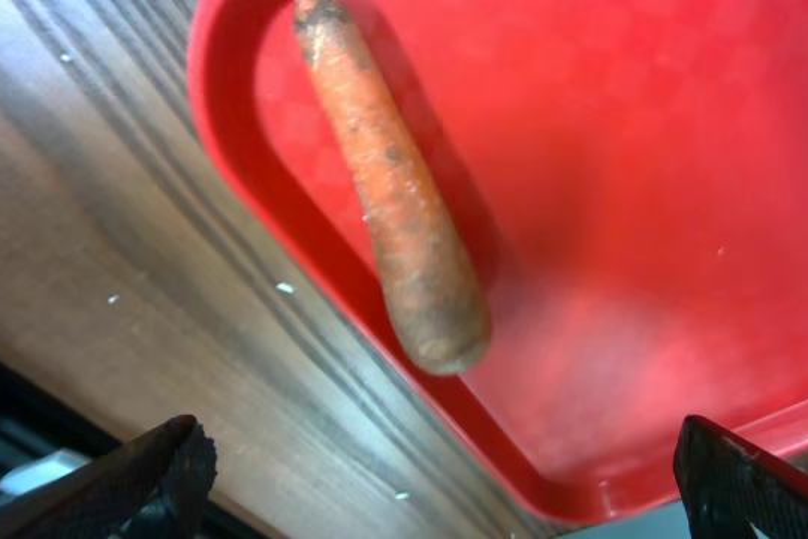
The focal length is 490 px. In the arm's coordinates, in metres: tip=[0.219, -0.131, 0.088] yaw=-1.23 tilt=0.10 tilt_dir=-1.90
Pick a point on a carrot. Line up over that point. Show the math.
Carrot: at (434, 298)
Spot straight below the gripper: (423, 268)
Offset right in the image ≈ 0.004 m
Offset up in the image ≈ -0.011 m
Image right, in the arm's axes = (cos(yaw), sin(yaw)) = (cos(-1.23), sin(-1.23)) = (0.334, -0.942)
Image up, in the arm's axes = (-sin(yaw), cos(yaw)) = (0.942, 0.334)
Move = offset right × image right + offset up × image up = 0.004 × (0.334, -0.942) + (-0.011) × (0.942, 0.334) = (-0.009, -0.007) m
New position = tip + move = (0.219, -0.131) + (-0.009, -0.007) = (0.210, -0.138) m
Length of the move = √((-0.009)² + (-0.007)²) = 0.011 m
Lined up to begin with (within 0.02 m)? 0.011 < 0.02, so yes
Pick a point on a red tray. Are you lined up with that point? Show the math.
Red tray: at (671, 141)
Spot straight below the gripper: (423, 268)
Offset right in the image ≈ 0.090 m
Offset up in the image ≈ 0.032 m
Image right, in the arm's axes = (cos(yaw), sin(yaw)) = (cos(-1.23), sin(-1.23)) = (0.334, -0.942)
Image up, in the arm's axes = (-sin(yaw), cos(yaw)) = (0.942, 0.334)
Move = offset right × image right + offset up × image up = 0.090 × (0.334, -0.942) + 0.032 × (0.942, 0.334) = (0.060, -0.074) m
New position = tip + move = (0.219, -0.131) + (0.060, -0.074) = (0.279, -0.205) m
Length of the move = √(0.060² + (-0.074)²) = 0.095 m
Lined up (within 0.02 m)? 0.095 ≥ 0.02, so no
